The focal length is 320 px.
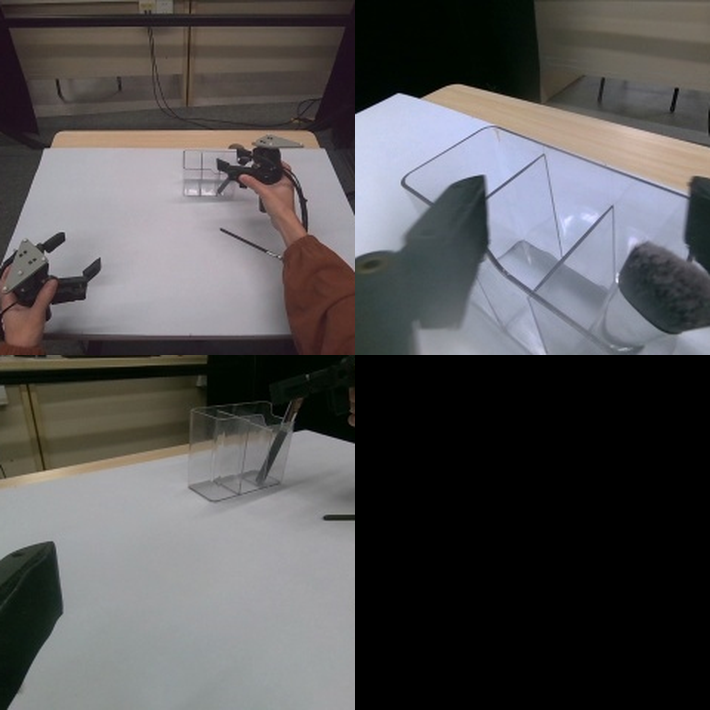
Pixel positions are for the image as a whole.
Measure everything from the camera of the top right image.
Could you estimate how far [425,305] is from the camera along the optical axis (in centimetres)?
6.9

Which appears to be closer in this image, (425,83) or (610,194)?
(610,194)

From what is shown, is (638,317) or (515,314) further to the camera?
(515,314)

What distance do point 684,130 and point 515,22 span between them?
0.92 m

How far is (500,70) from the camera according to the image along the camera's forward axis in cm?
138.0

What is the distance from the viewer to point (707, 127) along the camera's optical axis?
4.839 ft

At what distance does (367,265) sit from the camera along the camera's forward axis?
6.5cm

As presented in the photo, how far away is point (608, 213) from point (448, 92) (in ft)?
1.59

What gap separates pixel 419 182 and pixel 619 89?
1953 mm

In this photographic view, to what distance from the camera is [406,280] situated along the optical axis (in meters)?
0.06

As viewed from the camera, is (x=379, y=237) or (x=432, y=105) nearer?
(x=379, y=237)

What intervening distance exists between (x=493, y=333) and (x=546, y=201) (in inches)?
3.41

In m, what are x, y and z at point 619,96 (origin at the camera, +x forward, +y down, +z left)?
(1.870, -0.479, -0.516)

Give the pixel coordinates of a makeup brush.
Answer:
[670,289]

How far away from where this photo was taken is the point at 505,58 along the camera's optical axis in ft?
4.35

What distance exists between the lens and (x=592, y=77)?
2119mm

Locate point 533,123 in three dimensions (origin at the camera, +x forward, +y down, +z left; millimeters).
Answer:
(433, -72, -2)

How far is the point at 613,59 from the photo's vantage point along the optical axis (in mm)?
1405
